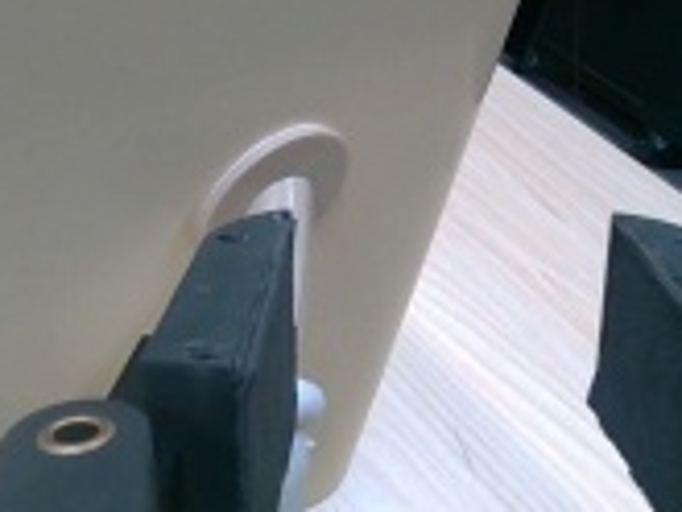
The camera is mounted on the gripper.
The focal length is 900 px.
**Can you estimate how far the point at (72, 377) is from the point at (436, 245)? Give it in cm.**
Approximately 37.5 cm

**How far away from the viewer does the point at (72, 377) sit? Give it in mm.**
Approximately 185 mm

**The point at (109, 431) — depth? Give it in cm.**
Approximately 7.1 cm

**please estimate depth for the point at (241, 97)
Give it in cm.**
Approximately 16.2 cm

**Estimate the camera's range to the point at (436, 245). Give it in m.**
Approximately 0.542 m

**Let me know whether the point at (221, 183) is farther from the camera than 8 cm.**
Yes

